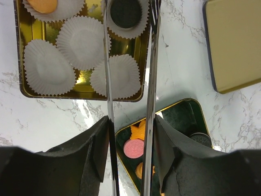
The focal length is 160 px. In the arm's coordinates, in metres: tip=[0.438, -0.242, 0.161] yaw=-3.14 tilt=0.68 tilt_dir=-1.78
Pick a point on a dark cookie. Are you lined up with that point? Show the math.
Dark cookie: at (125, 13)
Where the gripper would land if it went straight down: (120, 95)
Gap right in the picture ≈ 0.010 m
Gap up in the picture ≈ 0.121 m
Picture right, in the arm's axes = (cos(yaw), sin(yaw)) = (cos(-3.14), sin(-3.14)) = (-1.000, -0.002)
Picture up, in the arm's axes = (-sin(yaw), cos(yaw)) = (0.002, -1.000)
Move = gap right × picture right + gap up × picture up = 0.010 × (-1.000, -0.002) + 0.121 × (0.002, -1.000) = (-0.010, -0.121) m
Target = tip + move = (0.438, -0.242) + (-0.010, -0.121) = (0.428, -0.363) m
Distance to move = √((-0.010)² + (-0.121)²) = 0.121 m
Lined up (within 0.02 m)? 0.121 ≥ 0.02, so no
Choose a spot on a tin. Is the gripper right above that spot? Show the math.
Tin: at (18, 49)
Where the gripper would land if it went straight down: (120, 95)
Gap right in the picture ≈ -0.131 m
Gap up in the picture ≈ 0.069 m
Picture right, in the arm's axes = (cos(yaw), sin(yaw)) = (cos(-3.14), sin(-3.14)) = (-1.000, -0.002)
Picture up, in the arm's axes = (-sin(yaw), cos(yaw)) = (0.002, -1.000)
Move = gap right × picture right + gap up × picture up = -0.131 × (-1.000, -0.002) + 0.069 × (0.002, -1.000) = (0.131, -0.069) m
Target = tip + move = (0.438, -0.242) + (0.131, -0.069) = (0.569, -0.311) m
Distance to move = √(0.131² + (-0.069)²) = 0.148 m
Lined up (within 0.02 m)? 0.148 ≥ 0.02, so no
